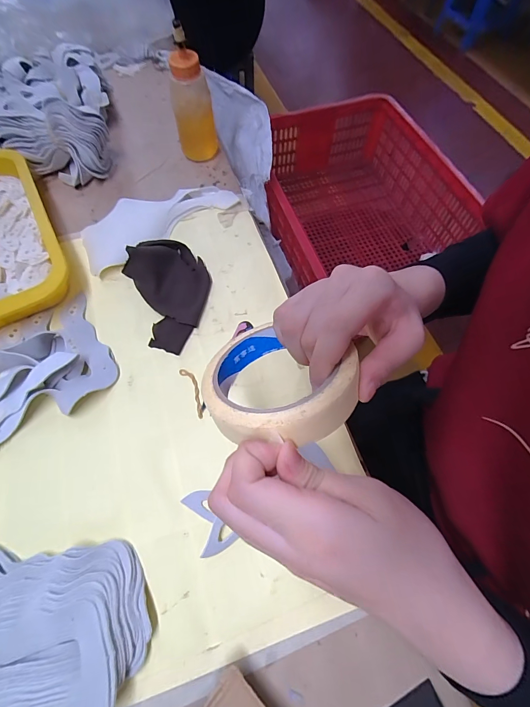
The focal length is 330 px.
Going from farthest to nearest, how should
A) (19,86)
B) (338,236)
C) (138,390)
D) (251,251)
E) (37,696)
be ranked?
(338,236) > (19,86) > (251,251) > (138,390) > (37,696)

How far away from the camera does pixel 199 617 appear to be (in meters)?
0.252

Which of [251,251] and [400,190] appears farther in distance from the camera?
[400,190]

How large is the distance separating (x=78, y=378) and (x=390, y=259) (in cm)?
81.1

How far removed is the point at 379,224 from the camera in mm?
945

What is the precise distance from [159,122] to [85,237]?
0.797 feet

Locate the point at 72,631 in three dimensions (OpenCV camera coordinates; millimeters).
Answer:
(-133, 191, 227)

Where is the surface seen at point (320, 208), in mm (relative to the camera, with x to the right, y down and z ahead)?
(160, -420, 978)

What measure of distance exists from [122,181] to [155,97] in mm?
203

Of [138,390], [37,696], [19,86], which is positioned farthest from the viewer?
[19,86]

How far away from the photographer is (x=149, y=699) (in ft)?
0.756

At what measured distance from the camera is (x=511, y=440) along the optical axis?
25.5 cm

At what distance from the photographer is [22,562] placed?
25.5cm

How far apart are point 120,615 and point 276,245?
0.495 metres

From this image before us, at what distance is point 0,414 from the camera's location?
30.5 centimetres

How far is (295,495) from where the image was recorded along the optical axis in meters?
0.153

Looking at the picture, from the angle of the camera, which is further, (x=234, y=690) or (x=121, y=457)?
(x=121, y=457)

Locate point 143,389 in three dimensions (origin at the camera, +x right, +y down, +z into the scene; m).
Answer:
(-0.119, 0.035, 0.324)

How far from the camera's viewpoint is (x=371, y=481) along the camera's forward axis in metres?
0.169

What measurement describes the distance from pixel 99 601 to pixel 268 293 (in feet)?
1.001

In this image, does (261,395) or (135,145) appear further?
(135,145)

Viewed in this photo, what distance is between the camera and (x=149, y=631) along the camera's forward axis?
240 mm

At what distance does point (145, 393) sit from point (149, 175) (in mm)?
315
